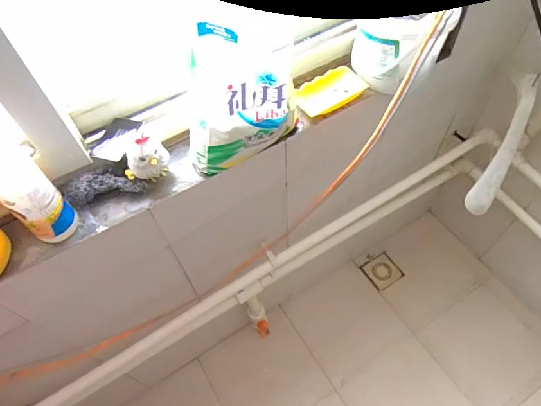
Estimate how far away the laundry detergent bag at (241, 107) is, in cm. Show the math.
Edge pixels: (211, 21), (211, 175)
True size ≈ 21.8 cm
Size in pixels = 175 − 21 = 154 px
Focal length ≈ 400 px
Distance = focal length × true size / size in pixels = 400 × 21.8 / 154 = 56.6 cm
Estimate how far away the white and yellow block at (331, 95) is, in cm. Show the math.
Edge pixels: (298, 107), (359, 76)
True size ≈ 12.4 cm
Size in pixels = √((359 − 298)² + (107 − 76)²) = 68 px
Distance = focal length × true size / size in pixels = 400 × 12.4 / 68 = 72.9 cm
